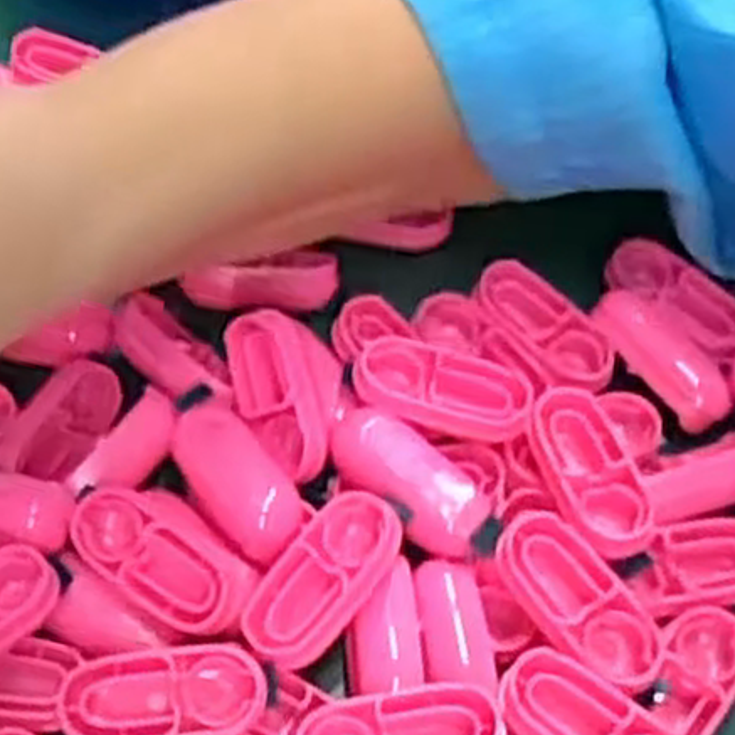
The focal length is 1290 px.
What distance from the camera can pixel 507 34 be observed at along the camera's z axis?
9.26 inches

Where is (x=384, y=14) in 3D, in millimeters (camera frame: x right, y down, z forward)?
(3, -64, 231)

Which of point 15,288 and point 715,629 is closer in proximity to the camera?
point 15,288

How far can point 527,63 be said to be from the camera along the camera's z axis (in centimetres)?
23.7

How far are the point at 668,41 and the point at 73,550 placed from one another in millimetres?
142

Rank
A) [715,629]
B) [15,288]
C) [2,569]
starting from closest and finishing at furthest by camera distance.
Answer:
[15,288], [2,569], [715,629]

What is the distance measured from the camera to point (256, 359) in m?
0.252

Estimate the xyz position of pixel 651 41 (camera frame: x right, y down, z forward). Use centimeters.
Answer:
(5.1, -6.0, 23.9)

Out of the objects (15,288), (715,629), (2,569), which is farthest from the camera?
(715,629)

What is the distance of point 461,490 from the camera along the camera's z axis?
9.44 inches

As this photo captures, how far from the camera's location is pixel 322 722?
0.708ft

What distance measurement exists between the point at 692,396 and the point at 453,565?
6.5 centimetres

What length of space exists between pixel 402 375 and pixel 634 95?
0.069 meters

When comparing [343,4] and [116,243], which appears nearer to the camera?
[116,243]

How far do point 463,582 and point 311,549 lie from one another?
29mm

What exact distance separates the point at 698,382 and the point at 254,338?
90 millimetres

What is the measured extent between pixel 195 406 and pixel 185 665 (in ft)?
0.174

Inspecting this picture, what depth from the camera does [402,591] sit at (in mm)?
236

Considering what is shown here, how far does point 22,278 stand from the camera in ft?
0.631

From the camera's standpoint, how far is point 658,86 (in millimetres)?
243

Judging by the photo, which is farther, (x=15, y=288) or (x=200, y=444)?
(x=200, y=444)

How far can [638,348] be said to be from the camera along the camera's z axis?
272mm

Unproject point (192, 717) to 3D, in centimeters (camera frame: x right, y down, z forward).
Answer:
(-2.9, 5.8, 21.4)
